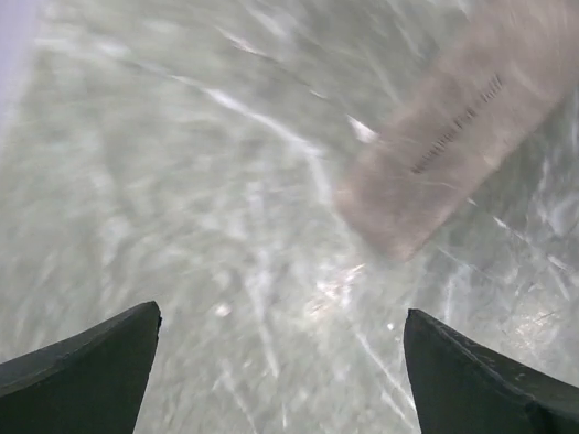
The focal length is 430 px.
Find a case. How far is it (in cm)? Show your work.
Pixel: (475, 118)
Edges: (424, 77), (512, 150)
Span in pixels = sqrt((512 - 424)^2 + (150 - 77)^2) = 114 px
True span ≈ 6.3 cm
Distance from the camera = focal length * true span / span in pixels = 430 * 6.3 / 114 = 23.8 cm
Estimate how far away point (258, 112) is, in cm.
31.4
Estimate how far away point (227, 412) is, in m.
0.372
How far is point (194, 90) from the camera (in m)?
0.328
